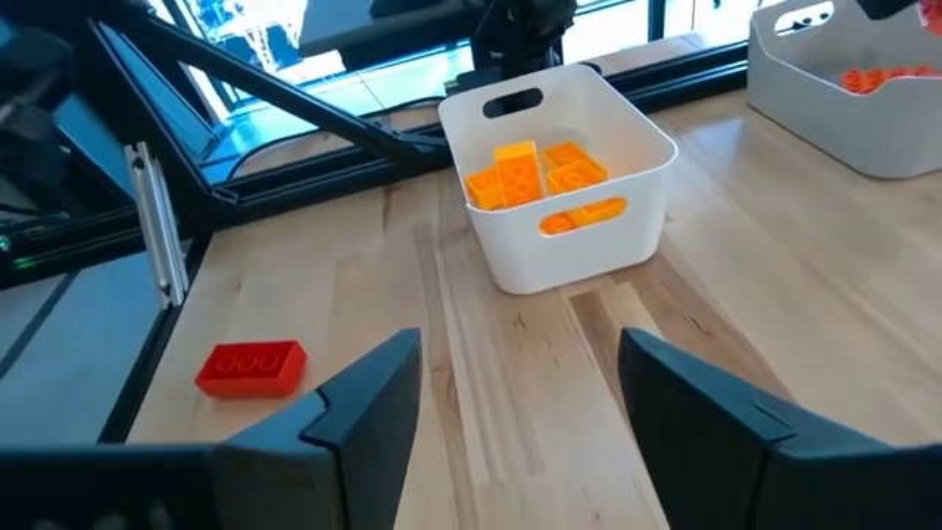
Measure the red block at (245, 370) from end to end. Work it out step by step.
True span ≈ 6.9 cm
Opposite edges: (200, 370), (303, 370)
Apparent span = 303 - 200 = 103 px
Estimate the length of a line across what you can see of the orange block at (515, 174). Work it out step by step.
True span ≈ 3.2 cm
Opposite edges: (499, 178), (539, 169)
Apparent span = √((539 - 499)² + (178 - 169)²) = 41 px
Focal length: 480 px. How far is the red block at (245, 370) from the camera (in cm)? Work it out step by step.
Depth = focal length · true span / apparent span = 480 · 6.9 / 103 = 32.2 cm
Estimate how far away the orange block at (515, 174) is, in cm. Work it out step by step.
Depth = focal length · true span / apparent span = 480 · 3.2 / 41 = 37.5 cm
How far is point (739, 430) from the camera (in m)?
0.065
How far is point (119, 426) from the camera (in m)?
0.323
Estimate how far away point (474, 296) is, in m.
0.351
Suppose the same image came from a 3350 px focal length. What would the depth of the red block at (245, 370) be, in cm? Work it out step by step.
Depth = focal length · true span / apparent span = 3350 · 6.9 / 103 = 224.4 cm
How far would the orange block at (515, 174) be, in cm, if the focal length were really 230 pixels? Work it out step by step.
Depth = focal length · true span / apparent span = 230 · 3.2 / 41 = 18.0 cm
